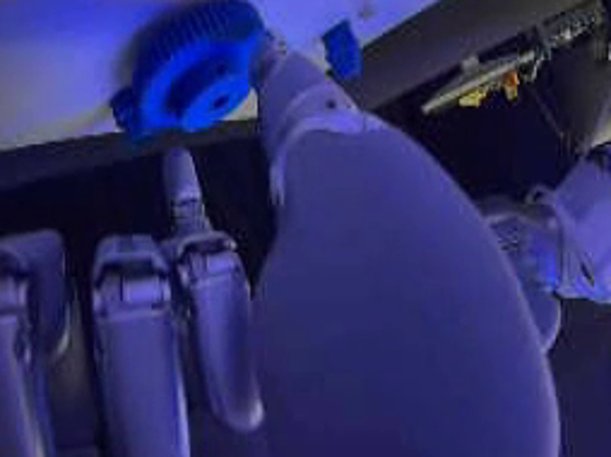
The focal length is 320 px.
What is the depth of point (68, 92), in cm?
11.7
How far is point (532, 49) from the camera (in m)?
1.008
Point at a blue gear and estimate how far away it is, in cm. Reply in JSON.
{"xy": [191, 70], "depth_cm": 12.0}
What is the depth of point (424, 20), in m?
0.232
